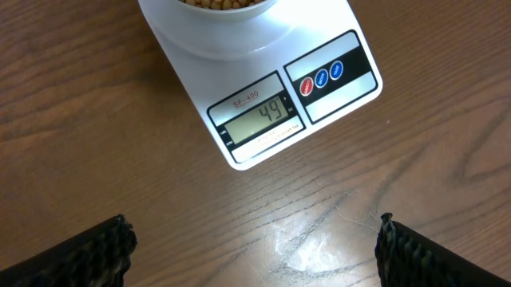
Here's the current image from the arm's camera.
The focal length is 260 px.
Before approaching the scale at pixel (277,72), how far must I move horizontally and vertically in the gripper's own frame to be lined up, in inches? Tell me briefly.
Go 0.7in to the right and 1.2in up.
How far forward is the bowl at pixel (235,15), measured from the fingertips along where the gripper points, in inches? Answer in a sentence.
The remaining forward travel before the fingers are even with the bowl at pixel (235,15) is 4.8in.
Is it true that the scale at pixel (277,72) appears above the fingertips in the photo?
Yes.
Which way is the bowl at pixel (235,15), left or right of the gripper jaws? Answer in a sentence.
Horizontally, the bowl at pixel (235,15) is offset from the gripper to the left.
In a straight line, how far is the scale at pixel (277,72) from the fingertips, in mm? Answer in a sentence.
Measured from the fingertips, the scale at pixel (277,72) is 151mm away.
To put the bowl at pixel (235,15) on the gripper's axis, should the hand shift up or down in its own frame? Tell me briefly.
It's up in the gripper's frame.
